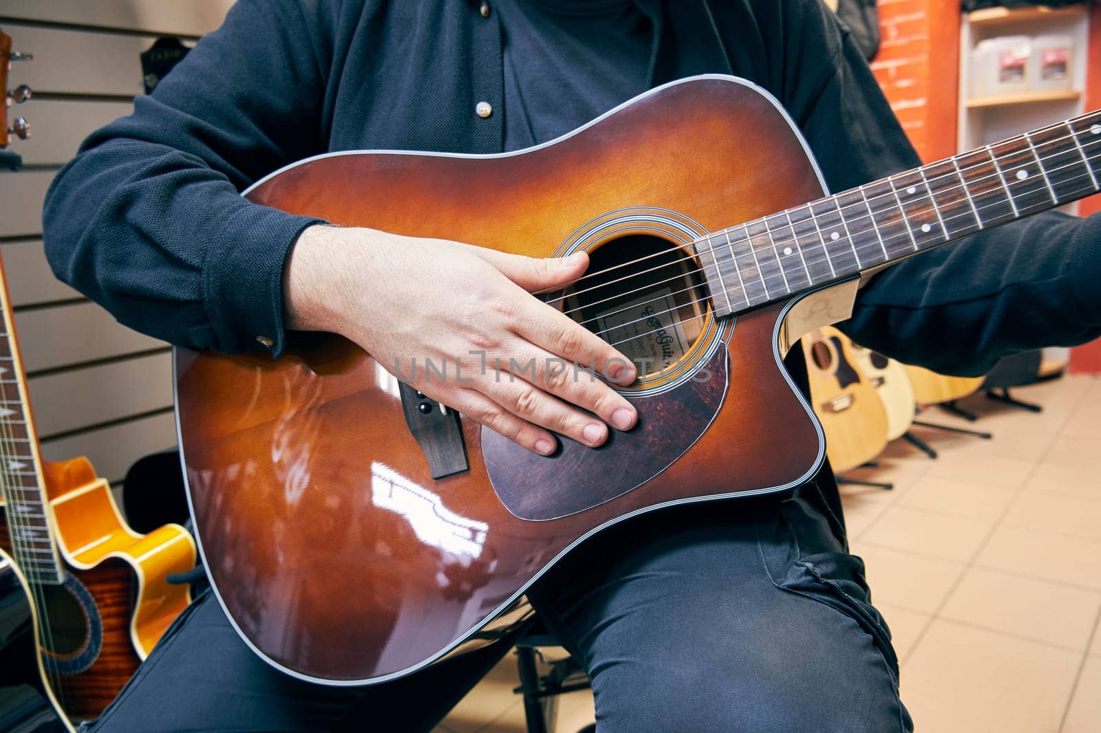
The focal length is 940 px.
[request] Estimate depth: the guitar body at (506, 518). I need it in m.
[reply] 0.628
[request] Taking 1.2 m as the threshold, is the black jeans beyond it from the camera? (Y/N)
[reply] N
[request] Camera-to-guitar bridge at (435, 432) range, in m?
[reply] 0.653
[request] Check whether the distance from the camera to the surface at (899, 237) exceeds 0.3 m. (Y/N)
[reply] Y
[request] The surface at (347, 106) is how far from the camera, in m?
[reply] 0.757
